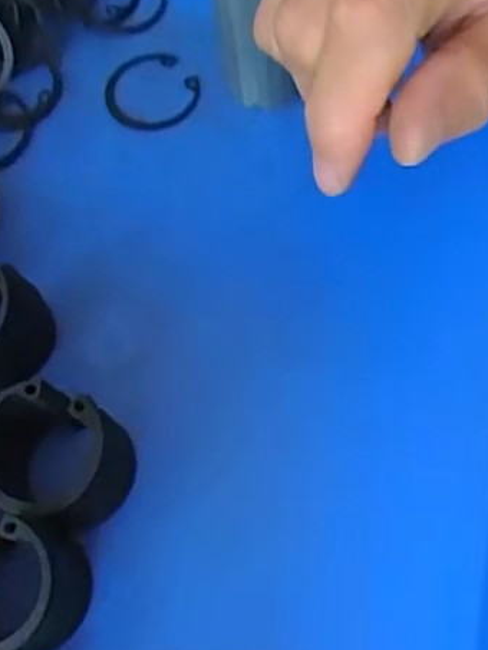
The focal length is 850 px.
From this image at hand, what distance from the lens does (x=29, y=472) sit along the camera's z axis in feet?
0.86

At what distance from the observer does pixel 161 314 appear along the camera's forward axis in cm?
27.9

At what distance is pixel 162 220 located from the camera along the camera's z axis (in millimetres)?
296

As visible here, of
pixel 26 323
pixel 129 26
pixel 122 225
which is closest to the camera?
pixel 26 323

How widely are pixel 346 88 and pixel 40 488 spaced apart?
15.1 centimetres

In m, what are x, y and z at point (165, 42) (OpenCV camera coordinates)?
(-0.030, -0.110, 0.330)

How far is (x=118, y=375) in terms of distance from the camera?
0.27m

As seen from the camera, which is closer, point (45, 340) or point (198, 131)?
point (45, 340)

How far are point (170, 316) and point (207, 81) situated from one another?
100mm

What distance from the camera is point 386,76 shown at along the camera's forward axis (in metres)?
0.18

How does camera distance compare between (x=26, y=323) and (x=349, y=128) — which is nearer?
(x=349, y=128)

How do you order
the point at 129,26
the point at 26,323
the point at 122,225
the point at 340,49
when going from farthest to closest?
the point at 129,26 > the point at 122,225 > the point at 26,323 > the point at 340,49

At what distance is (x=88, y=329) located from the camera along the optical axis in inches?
11.07

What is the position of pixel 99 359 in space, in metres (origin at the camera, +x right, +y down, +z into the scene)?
(-0.046, 0.011, 0.277)

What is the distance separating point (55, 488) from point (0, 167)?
0.12 m

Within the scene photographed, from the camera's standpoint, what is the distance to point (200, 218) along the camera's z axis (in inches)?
11.54

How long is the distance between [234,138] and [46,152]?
7.1cm

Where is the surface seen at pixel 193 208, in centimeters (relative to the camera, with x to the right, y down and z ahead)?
(-1.8, -4.1, 29.5)

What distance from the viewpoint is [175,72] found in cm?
32.4

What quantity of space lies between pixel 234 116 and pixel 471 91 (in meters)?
0.14

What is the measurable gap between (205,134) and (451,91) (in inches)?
5.53

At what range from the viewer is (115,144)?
31.4cm

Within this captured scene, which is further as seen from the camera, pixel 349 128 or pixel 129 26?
pixel 129 26
